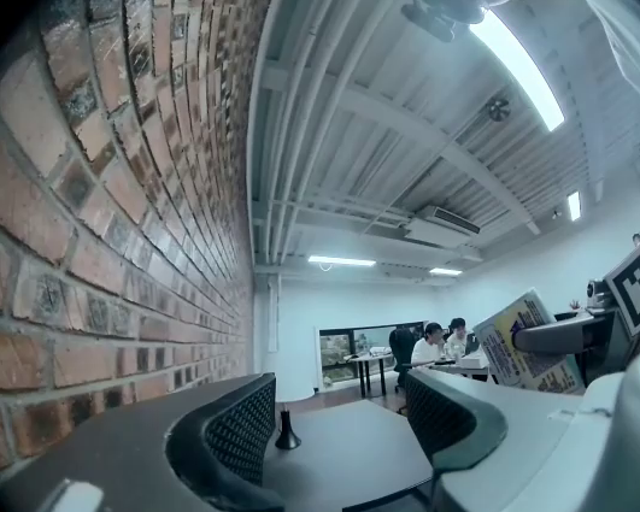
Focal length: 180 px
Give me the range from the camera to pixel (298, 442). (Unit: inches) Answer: about 18.1 in
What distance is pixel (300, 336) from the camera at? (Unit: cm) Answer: about 350.6 cm
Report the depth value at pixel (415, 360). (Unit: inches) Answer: about 69.8 in
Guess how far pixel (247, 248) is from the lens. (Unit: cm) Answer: about 211.3 cm
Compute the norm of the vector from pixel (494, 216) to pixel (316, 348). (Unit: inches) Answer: about 173.8 in
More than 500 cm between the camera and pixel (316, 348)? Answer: no
